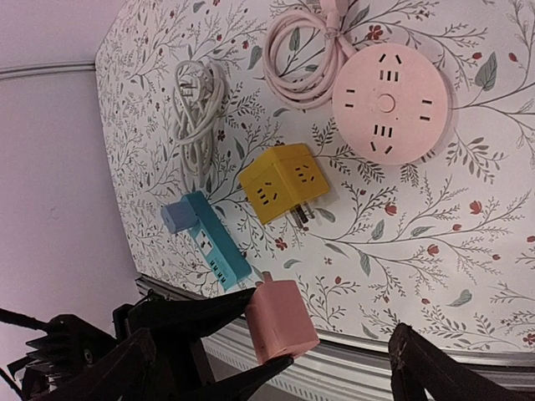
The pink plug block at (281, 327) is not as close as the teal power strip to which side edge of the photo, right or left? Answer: left
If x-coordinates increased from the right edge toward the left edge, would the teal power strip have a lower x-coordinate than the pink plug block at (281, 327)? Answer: no
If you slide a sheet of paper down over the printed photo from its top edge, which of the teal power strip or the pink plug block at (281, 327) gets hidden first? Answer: the teal power strip
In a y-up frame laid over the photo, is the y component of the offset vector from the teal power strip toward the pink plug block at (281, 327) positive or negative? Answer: negative
